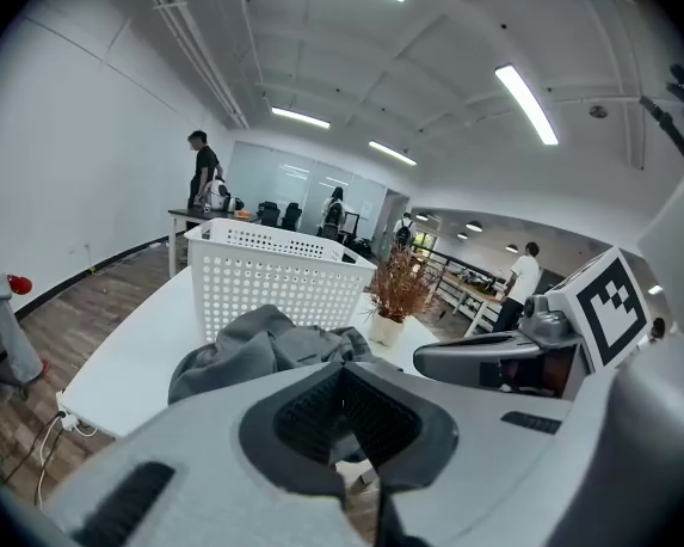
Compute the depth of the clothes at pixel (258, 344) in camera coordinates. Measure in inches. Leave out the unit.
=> 6.3
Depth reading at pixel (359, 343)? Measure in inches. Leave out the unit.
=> 13.0
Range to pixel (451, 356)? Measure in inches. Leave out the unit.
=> 4.8
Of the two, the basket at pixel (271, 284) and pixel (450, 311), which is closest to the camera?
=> basket at pixel (271, 284)
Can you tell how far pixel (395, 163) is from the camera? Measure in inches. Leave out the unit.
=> 188.4
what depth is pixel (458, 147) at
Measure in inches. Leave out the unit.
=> 132.1
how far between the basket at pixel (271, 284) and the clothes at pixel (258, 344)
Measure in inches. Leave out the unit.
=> 5.5
